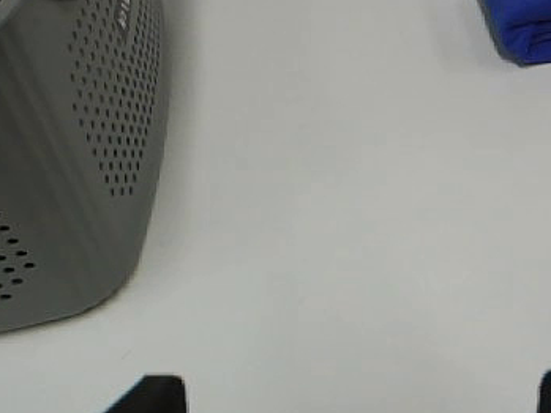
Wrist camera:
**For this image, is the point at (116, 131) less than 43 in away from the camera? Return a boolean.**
true

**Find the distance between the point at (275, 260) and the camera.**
47.3 cm

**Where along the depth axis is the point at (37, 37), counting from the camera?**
34.5 cm

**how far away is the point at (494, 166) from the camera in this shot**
49.4 cm

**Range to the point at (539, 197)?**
47.0 cm

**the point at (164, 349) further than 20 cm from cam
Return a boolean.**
true

